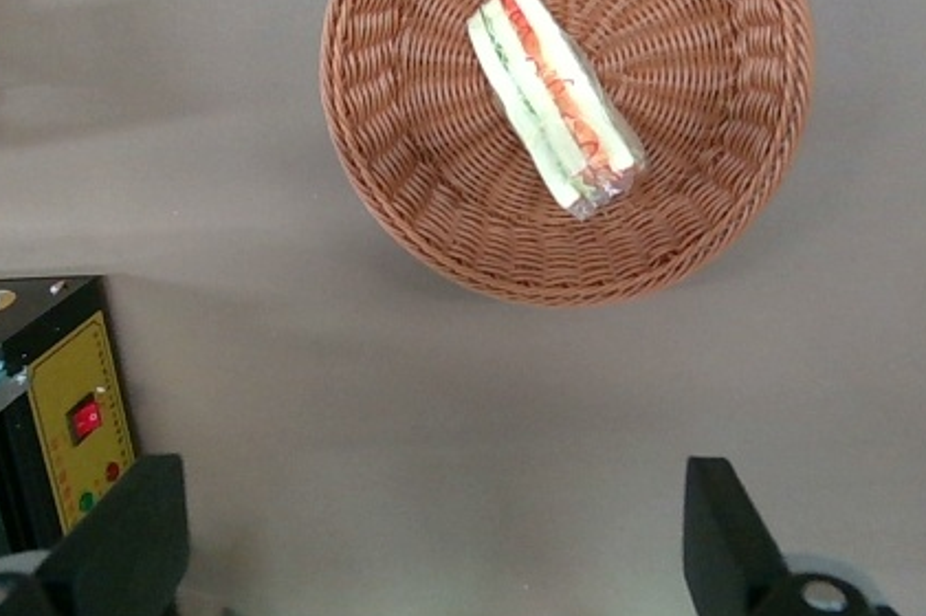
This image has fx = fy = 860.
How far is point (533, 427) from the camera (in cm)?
63.8
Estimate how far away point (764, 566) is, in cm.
11.3
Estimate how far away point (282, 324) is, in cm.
63.1
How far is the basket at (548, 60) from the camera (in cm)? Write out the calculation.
Actual span ≈ 28.8 cm
Edge pixels: (322, 60), (810, 60)
Span in the image = 810 − 322 = 488 px
Depth = focal length × actual span ÷ span in the image = 860 × 28.8 ÷ 488 = 50.8 cm
